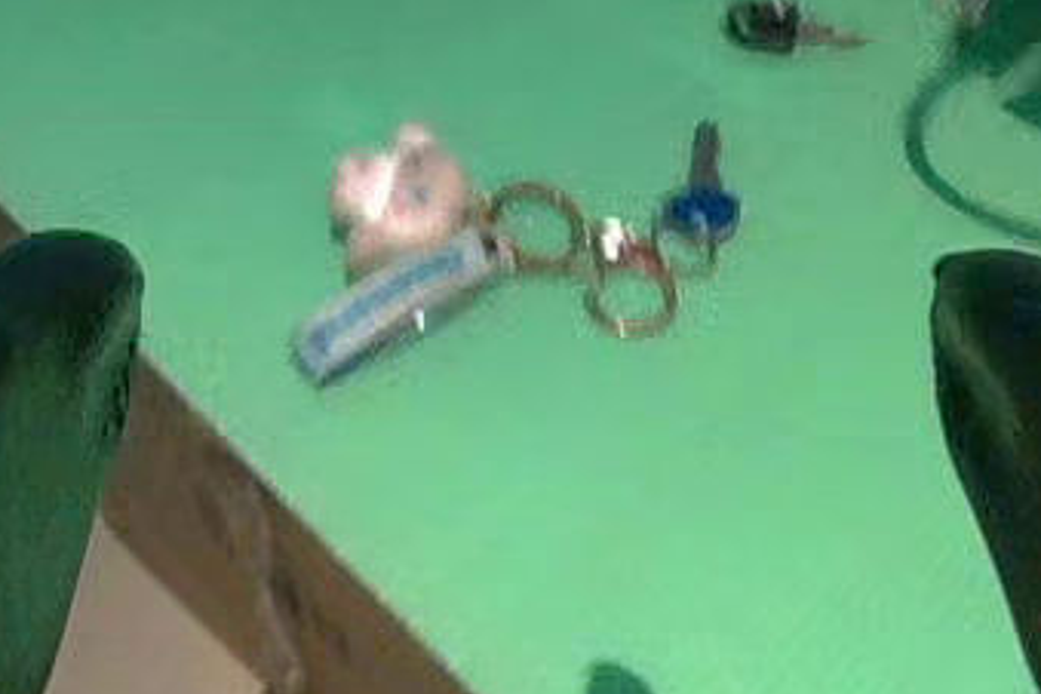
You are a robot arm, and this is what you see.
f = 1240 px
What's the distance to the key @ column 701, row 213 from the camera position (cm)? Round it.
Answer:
Approx. 34 centimetres.
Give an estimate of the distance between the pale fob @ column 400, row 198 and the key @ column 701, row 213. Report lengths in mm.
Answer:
Approx. 83 millimetres.
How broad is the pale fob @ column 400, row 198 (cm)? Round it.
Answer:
Approx. 4 centimetres.
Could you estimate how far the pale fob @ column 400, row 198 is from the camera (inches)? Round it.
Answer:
Approx. 13 inches.
